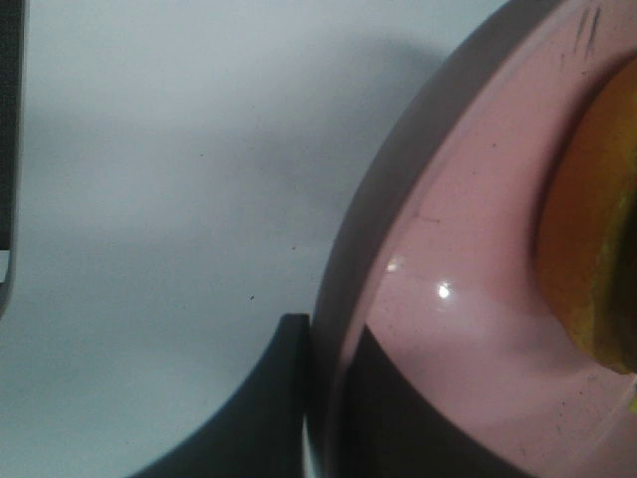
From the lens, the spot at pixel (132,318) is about 215 mm away.
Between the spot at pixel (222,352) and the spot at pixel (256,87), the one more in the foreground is the spot at pixel (256,87).
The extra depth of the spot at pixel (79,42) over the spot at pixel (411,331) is 56 mm.
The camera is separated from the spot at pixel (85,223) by 195 mm.
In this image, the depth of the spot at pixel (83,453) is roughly 223 mm.
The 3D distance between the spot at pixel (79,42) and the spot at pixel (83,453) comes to 174 mm.
